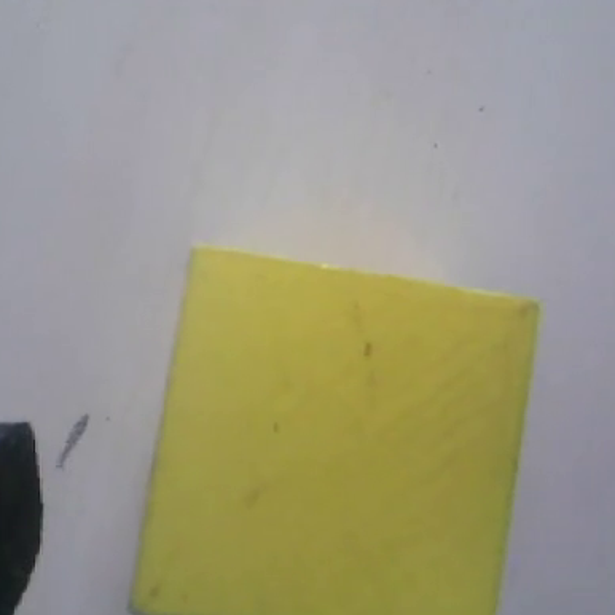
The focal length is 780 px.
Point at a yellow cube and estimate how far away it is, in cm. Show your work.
Pixel: (333, 478)
Endpoints: (162, 428), (513, 484)
Apparent size = √((513 − 162)² + (484 − 428)²) = 355 px
Physical size ≈ 5.7 cm
Depth = focal length × physical size ÷ apparent size = 780 × 5.7 ÷ 355 = 12.5 cm
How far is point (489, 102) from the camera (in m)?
0.19
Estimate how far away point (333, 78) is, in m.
0.19
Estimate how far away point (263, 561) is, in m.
0.12
